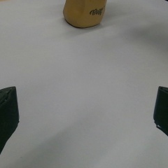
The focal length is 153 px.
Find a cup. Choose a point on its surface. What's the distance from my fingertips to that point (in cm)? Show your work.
Where the fingertips would meet: pixel (82, 94), depth ≈ 11.4 cm
Cup: pixel (83, 13), depth ≈ 28.3 cm
Forward = object depth − fingertip depth = 28.3 − 11.4 = 16.9 cm
Right of the fingertips ≈ 1.7 cm
Down from the fingertips ≈ -13.9 cm
Total distance = √(forward² + right² + down²) = √(16.9² + 1.7² + (-13.9)²) = 21.9 cm
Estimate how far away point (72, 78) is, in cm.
20.6
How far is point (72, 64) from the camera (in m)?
0.227
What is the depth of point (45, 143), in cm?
14.3
